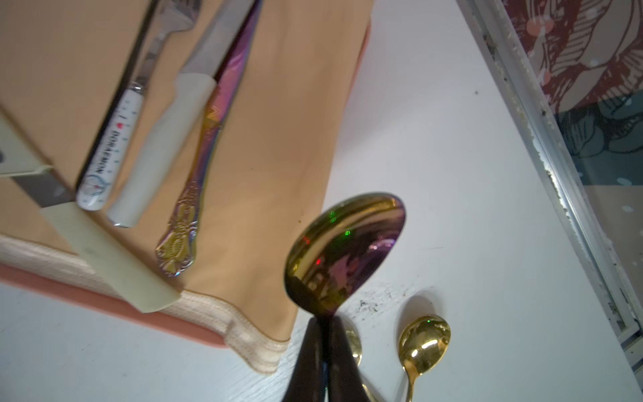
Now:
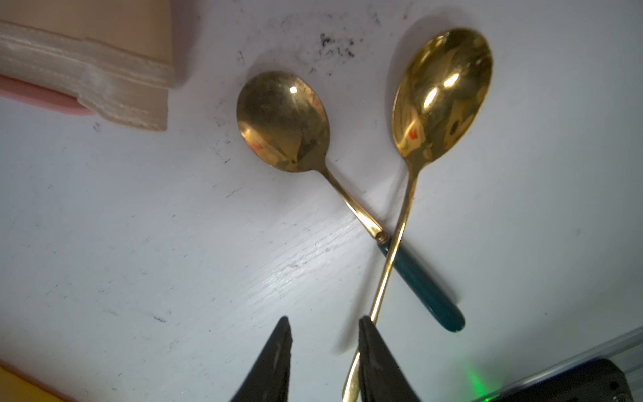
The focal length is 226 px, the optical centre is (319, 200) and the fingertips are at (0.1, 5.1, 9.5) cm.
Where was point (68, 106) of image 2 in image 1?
[211, 339]
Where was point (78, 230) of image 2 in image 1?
out of view
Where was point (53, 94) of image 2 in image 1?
[201, 330]
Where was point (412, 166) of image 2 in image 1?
[410, 376]
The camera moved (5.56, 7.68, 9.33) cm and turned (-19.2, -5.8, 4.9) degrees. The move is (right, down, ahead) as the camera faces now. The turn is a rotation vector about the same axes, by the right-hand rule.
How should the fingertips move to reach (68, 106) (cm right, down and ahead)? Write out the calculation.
Same point in image 1: (211, 339)
Lens distortion: small
Corrected for the turn = (211, 339) rotated by (19.2, 5.8, -4.9) degrees = (257, 253)
Disparity in x = 257 − 68 = 189 px
Pixels from centre = 257 − 319 = -62 px
Depth = (focal length × move right − pixels from centre × move ahead) ÷ disparity = (226 × 5.56 − (-62) × 9.33) ÷ 189 = (1256.56 − (-578.46)) ÷ 189 = 1835.02 ÷ 189 = 9.7 cm
Right of the camera ≈ -10.9 cm
Down from the camera ≈ -3.8 cm
Offset = (right, down, depth) − fingertips = (-10.9, -3.8, 9.7) − (0.1, 5.1, 9.5) = (-11.0, -8.9, 0.2) cm
Between the fingers? no
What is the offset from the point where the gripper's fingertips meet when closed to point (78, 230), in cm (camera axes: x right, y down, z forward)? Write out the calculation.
Same point in image 1: out of view, so can't triangulate
Depth ≈ 13.2 cm
Right of the camera = (x − centre x) × depth ÷ focal length = (78 − 319) × 13.2 ÷ 226 = -14.1 cm
Down from the camera = (y − centre y) × depth ÷ focal length = (230 − 200) × 13.2 ÷ 226 = 1.8 cm
Offset = (right, down, depth) − fingertips = (-14.1, 1.8, 13.2) − (0.1, 5.1, 9.5) = (-14.2, -3.3, 3.7) cm
Between the fingers? no
